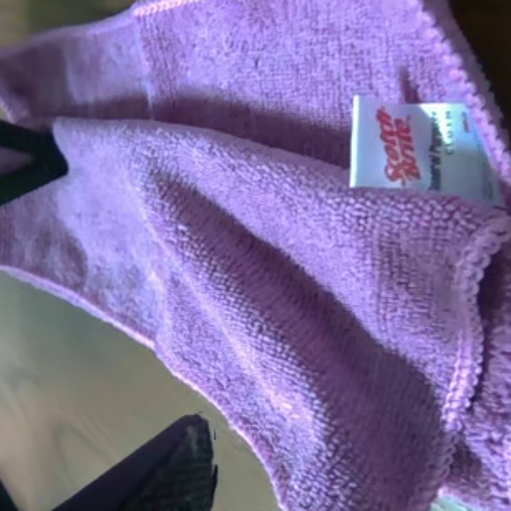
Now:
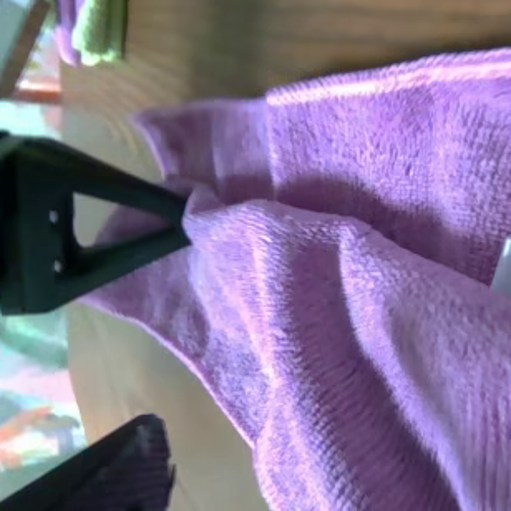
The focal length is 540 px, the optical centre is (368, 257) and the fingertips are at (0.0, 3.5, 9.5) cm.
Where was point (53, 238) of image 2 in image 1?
out of view
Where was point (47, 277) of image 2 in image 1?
out of view
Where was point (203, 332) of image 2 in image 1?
[80, 263]
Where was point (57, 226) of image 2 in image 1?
out of view
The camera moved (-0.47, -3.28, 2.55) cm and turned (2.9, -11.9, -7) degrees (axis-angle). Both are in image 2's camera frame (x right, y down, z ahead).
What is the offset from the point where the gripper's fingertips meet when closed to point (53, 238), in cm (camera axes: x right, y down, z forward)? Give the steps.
Same point in image 1: out of view, so can't triangulate
Estimated depth ≈ 21.4 cm
Right of the camera = (x - centre x) · depth / focal length = (53 - 368) · 21.4 / 540 = -12.5 cm
Down from the camera = (y - centre y) · depth / focal length = (238 - 257) · 21.4 / 540 = -0.8 cm
Offset = (right, down, depth) - fingertips = (-12.5, -0.8, 21.4) - (0.0, 3.5, 9.5) = (-12.5, -4.3, 11.9) cm
Between the fingers? no
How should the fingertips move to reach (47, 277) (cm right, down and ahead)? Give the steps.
Same point in image 1: out of view, so can't triangulate
Estimated depth ≈ 21.7 cm
Right of the camera = (x - centre x) · depth / focal length = (47 - 368) · 21.7 / 540 = -12.9 cm
Down from the camera = (y - centre y) · depth / focal length = (277 - 257) · 21.7 / 540 = 0.8 cm
Offset = (right, down, depth) - fingertips = (-12.9, 0.8, 21.7) - (0.0, 3.5, 9.5) = (-12.9, -2.7, 12.2) cm
Between the fingers? no
